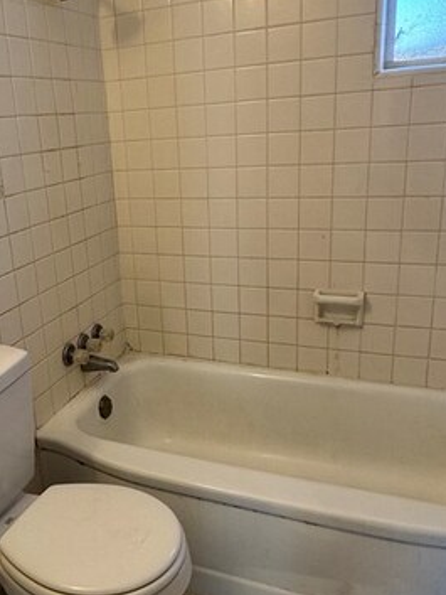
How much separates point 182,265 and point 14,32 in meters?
1.01

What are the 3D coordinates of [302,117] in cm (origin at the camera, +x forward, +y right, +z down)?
(192, 24, -59)

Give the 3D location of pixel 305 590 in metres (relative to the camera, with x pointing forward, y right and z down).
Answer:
(1.59, 0.20, 0.79)

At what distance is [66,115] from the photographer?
1.80 m

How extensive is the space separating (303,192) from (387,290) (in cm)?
43

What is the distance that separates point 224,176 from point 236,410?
88 centimetres

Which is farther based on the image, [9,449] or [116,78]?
[116,78]

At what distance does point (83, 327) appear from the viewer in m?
1.99

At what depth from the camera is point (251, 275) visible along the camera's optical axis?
2125 millimetres

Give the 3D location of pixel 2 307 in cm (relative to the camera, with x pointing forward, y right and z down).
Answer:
(153, -64, 3)

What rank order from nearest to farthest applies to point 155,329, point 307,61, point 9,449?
point 9,449 < point 307,61 < point 155,329

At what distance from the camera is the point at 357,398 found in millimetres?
2081

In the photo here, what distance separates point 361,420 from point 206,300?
0.69m

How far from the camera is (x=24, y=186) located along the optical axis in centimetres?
160

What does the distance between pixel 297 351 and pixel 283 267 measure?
0.32 meters

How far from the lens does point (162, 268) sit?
7.31 ft

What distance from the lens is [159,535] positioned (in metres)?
1.23

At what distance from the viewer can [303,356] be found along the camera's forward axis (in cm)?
216

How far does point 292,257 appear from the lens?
81.4 inches

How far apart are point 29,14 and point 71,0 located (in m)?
0.28

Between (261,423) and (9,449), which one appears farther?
(261,423)

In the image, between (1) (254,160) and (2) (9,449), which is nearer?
(2) (9,449)

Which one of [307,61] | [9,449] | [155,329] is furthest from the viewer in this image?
[155,329]
